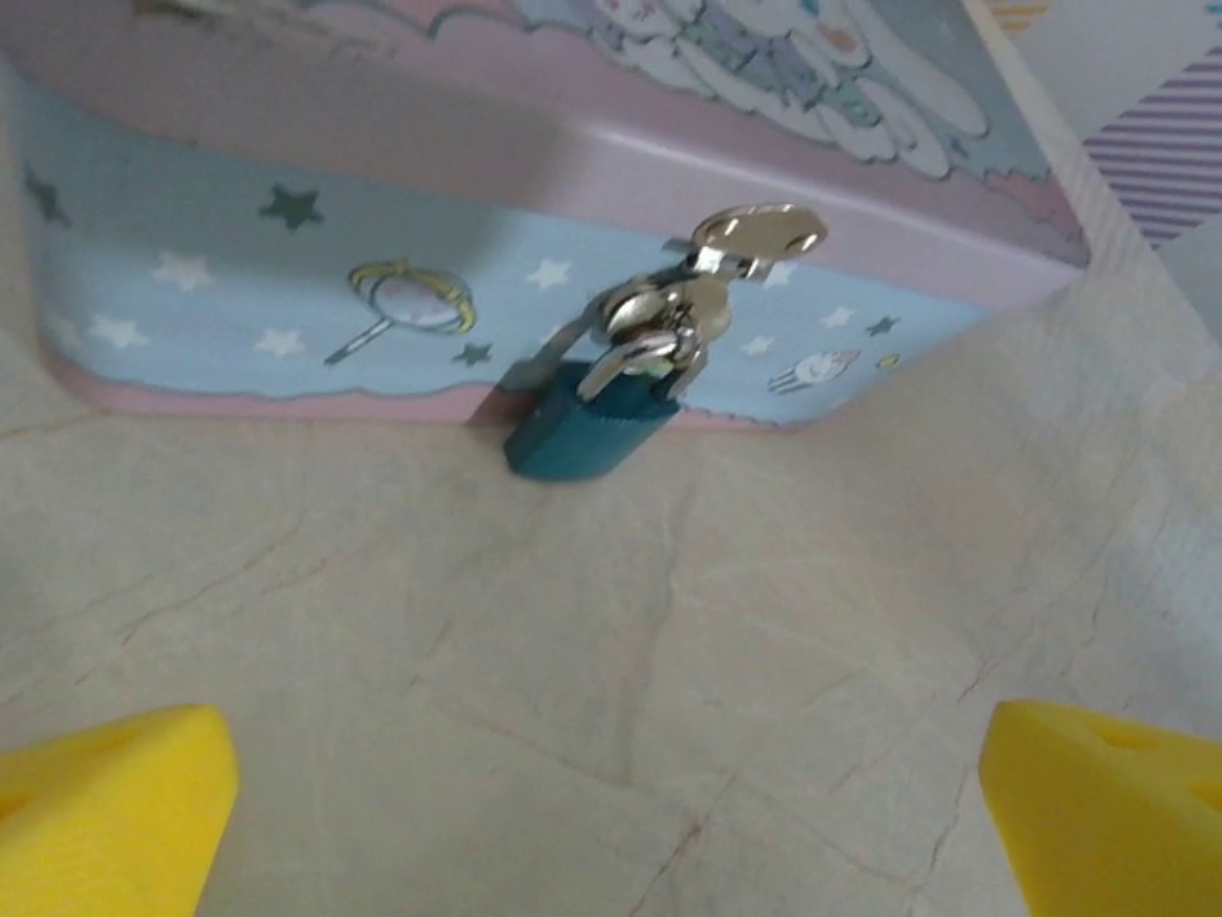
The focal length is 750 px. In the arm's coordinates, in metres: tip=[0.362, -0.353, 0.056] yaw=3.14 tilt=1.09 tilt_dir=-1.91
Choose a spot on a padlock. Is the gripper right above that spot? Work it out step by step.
Padlock: pixel (585, 426)
Where the gripper would land: (487, 780)
Offset right in the picture: about 0.004 m
Offset up in the picture: about 0.055 m
Picture right, in the arm's axes = (cos(yaw), sin(yaw)) = (cos(3.14), sin(3.14)) = (-1.000, 0.002)
Picture up, in the arm's axes = (-sin(yaw), cos(yaw)) = (-0.002, -1.000)
Move = offset right * picture right + offset up * picture up = 0.004 * (-1.000, 0.002) + 0.055 * (-0.002, -1.000) = (-0.004, -0.055) m
Target = tip + move = (0.362, -0.353) + (-0.004, -0.055) = (0.358, -0.408) m
Distance to move = sqrt((-0.004)^2 + (-0.055)^2) = 0.055 m
Lined up (within 0.02 m)? 0.055 >= 0.02, so no
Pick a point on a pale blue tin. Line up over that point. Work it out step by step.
Pale blue tin: pixel (287, 266)
Where the gripper would land: (487, 780)
Offset right in the picture: about -0.049 m
Offset up in the picture: about 0.051 m
Picture right, in the arm's axes = (cos(yaw), sin(yaw)) = (cos(3.14), sin(3.14)) = (-1.000, 0.002)
Picture up, in the arm's axes = (-sin(yaw), cos(yaw)) = (-0.002, -1.000)
Move = offset right * picture right + offset up * picture up = -0.049 * (-1.000, 0.002) + 0.051 * (-0.002, -1.000) = (0.049, -0.051) m
Target = tip + move = (0.362, -0.353) + (0.049, -0.051) = (0.411, -0.404) m
Distance to move = sqrt(0.049^2 + (-0.051)^2) = 0.071 m
Lined up before moving (within 0.02 m)? 0.071 >= 0.02, so no
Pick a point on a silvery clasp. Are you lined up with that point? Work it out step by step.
Silvery clasp: pixel (749, 235)
Where the gripper would land: (487, 780)
Offset right in the picture: about 0.005 m
Offset up in the picture: about 0.062 m
Picture right, in the arm's axes = (cos(yaw), sin(yaw)) = (cos(3.14), sin(3.14)) = (-1.000, 0.002)
Picture up, in the arm's axes = (-sin(yaw), cos(yaw)) = (-0.002, -1.000)
Move = offset right * picture right + offset up * picture up = 0.005 * (-1.000, 0.002) + 0.062 * (-0.002, -1.000) = (-0.005, -0.062) m
Target = tip + move = (0.362, -0.353) + (-0.005, -0.062) = (0.357, -0.415) m
Distance to move = sqrt((-0.005)^2 + (-0.062)^2) = 0.062 m
Lined up (within 0.02 m)? 0.062 >= 0.02, so no
